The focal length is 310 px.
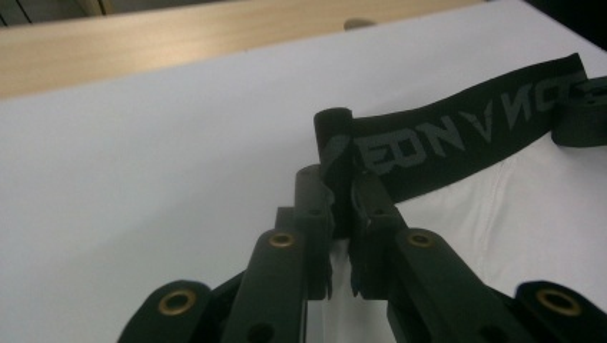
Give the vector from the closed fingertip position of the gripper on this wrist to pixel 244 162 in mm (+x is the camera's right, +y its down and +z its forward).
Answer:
(-42, -11, 56)

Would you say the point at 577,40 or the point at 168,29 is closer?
the point at 168,29

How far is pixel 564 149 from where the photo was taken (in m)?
0.239

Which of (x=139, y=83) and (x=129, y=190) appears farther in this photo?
(x=139, y=83)

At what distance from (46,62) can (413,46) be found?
0.945 ft

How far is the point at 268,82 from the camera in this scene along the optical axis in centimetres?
21.1

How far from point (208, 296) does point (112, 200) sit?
109mm

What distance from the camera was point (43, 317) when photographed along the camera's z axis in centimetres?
11.0

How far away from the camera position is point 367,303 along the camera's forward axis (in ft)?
0.397

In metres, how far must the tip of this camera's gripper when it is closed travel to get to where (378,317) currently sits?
0.055

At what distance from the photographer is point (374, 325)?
4.90 inches

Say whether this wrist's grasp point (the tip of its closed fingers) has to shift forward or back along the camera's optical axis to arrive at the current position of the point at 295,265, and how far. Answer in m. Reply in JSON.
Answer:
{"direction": "back", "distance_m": 0.050}

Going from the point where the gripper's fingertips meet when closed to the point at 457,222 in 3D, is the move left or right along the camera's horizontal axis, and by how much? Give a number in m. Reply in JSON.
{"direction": "right", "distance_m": 0.077}

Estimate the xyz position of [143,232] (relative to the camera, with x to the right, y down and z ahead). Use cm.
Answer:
(-7.0, 2.7, 13.5)

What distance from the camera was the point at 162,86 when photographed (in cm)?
18.8

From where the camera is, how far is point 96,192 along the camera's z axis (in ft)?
0.464

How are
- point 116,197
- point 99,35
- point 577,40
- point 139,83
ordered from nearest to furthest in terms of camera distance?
point 116,197, point 139,83, point 99,35, point 577,40

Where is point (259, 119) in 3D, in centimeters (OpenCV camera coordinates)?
(-2.6, -3.1, 18.9)

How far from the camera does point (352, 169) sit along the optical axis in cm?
10.5

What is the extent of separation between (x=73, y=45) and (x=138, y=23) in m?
0.052

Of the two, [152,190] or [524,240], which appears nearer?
[152,190]

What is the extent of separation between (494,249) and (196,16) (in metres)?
0.290

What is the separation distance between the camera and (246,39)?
0.889 feet

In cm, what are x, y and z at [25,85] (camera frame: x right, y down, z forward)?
(-17.6, -5.4, 19.5)

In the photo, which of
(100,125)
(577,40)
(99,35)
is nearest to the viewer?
(100,125)

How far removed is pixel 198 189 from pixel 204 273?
0.042m

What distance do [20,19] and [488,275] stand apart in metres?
1.601
